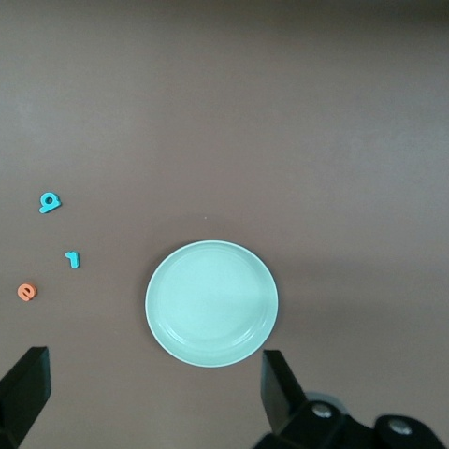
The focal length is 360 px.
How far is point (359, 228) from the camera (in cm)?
55.0
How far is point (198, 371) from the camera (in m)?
0.579
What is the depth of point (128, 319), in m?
0.568
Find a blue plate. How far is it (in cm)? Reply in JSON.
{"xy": [212, 294], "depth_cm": 55.9}
